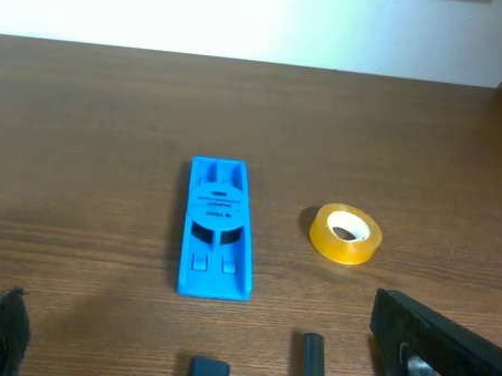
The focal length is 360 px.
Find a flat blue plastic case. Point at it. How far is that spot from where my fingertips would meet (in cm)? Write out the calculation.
Where the fingertips would meet: at (202, 307), depth ≈ 9.5 cm
Flat blue plastic case: at (217, 241), depth ≈ 27.9 cm
Forward = object depth − fingertip depth = 27.9 − 9.5 = 18.4 cm
Right of the fingertips ≈ 1.1 cm
Down from the fingertips ≈ 1.6 cm
Straight-line distance = √(forward² + right² + down²) = √(18.4² + 1.1² + 1.6²) = 18.5 cm
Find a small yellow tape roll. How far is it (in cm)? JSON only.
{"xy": [347, 232], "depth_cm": 32.1}
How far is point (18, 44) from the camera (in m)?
0.554
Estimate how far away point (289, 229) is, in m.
0.321
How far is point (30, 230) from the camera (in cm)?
28.7
